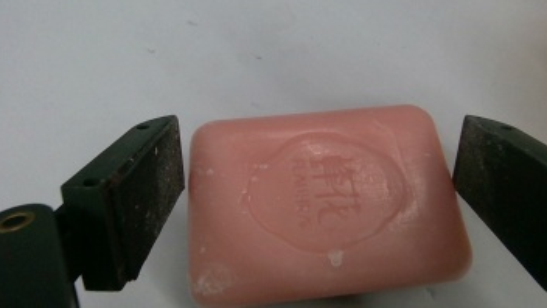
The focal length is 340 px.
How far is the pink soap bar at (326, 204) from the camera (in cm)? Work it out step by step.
Actual size ≈ 7.4 cm
Edges: (189, 217), (454, 193)
Size in pixels = √((454 − 189)² + (217 − 193)²) = 266 px
Distance from the camera = focal length × actual size ÷ size in pixels = 340 × 7.4 ÷ 266 = 9.5 cm
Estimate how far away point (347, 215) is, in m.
0.09
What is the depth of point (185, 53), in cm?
14.8
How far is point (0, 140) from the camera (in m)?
0.13
